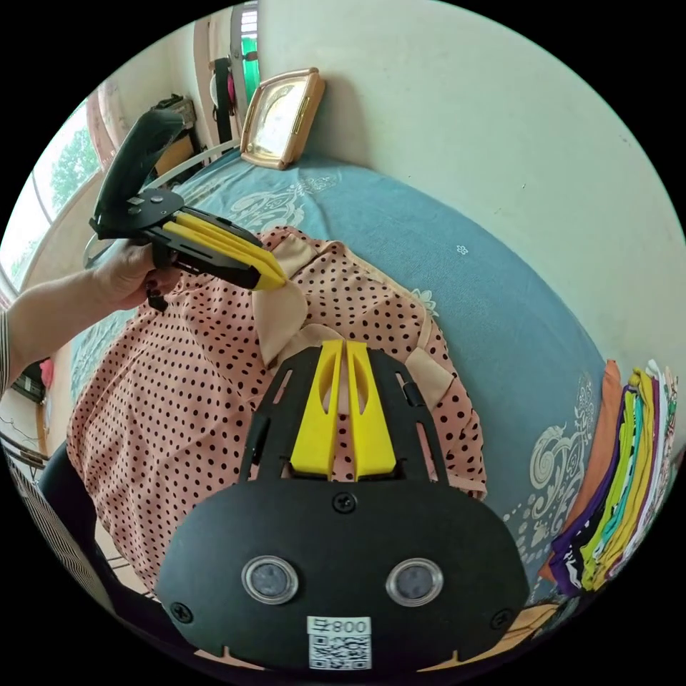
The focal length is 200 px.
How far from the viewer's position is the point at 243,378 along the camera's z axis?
0.664ft

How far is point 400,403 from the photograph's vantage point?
0.079 metres

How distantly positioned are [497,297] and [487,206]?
0.237 m

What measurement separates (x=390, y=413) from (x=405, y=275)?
0.247 m

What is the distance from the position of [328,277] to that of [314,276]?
2.0cm

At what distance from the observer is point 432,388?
0.614ft

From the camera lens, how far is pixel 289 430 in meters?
0.068

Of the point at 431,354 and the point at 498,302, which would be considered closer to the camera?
the point at 431,354

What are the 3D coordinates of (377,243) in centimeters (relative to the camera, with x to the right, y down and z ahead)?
(5.5, -16.2, 30.1)

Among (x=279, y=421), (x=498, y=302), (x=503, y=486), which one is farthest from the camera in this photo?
(x=498, y=302)

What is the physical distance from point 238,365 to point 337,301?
143mm

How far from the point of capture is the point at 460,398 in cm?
16.9

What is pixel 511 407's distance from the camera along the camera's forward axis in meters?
0.195

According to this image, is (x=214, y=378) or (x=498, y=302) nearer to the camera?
(x=214, y=378)

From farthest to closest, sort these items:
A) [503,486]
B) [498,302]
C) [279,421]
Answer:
[498,302]
[503,486]
[279,421]

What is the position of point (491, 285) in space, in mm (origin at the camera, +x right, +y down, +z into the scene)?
(241, -96, 267)

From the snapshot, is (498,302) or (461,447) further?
(498,302)

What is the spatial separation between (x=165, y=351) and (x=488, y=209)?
25.74 inches

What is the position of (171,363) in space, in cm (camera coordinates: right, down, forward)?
(-24.3, 2.7, 22.1)

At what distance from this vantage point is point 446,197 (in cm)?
36.4

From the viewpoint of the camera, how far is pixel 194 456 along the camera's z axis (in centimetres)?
17.0

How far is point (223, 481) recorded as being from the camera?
0.162 meters

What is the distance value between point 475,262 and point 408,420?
1.112 feet
